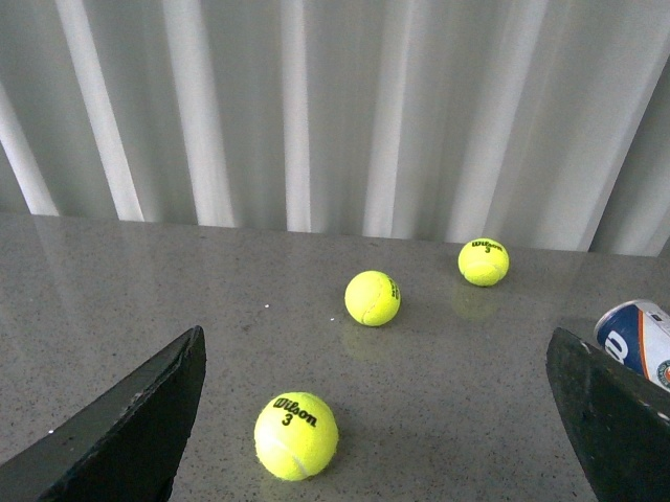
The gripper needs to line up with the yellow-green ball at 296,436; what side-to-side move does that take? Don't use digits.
Left by four centimetres
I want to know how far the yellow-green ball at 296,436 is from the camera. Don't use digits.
Thirty-two centimetres
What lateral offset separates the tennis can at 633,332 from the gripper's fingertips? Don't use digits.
Right by twenty-nine centimetres
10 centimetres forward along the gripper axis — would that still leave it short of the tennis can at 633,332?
Yes
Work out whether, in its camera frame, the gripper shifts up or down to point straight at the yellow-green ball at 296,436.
Down
